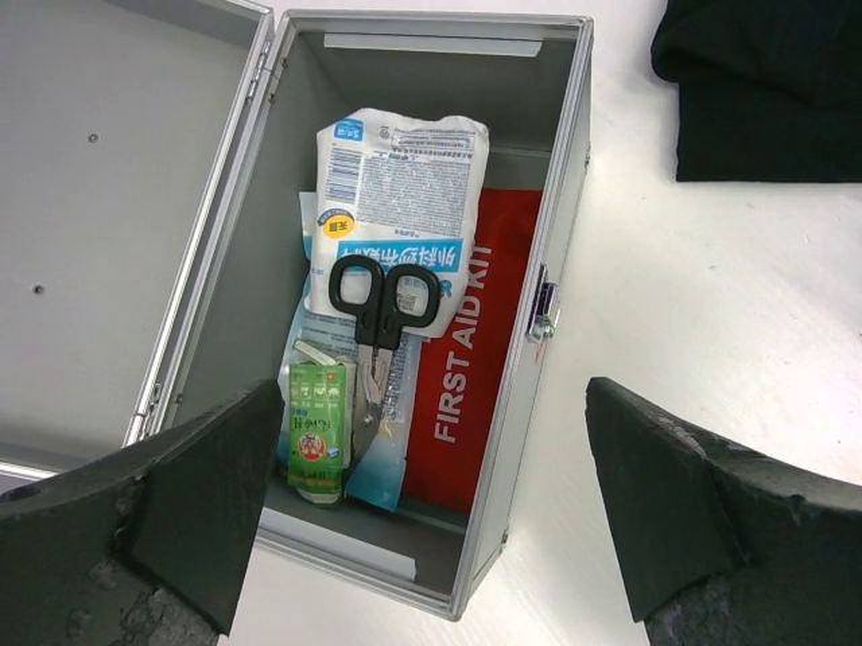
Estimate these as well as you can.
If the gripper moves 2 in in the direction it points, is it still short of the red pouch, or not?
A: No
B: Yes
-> B
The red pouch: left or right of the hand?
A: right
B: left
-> A
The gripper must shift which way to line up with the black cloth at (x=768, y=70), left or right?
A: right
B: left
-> A
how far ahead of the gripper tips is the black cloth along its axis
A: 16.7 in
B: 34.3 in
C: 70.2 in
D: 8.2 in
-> D
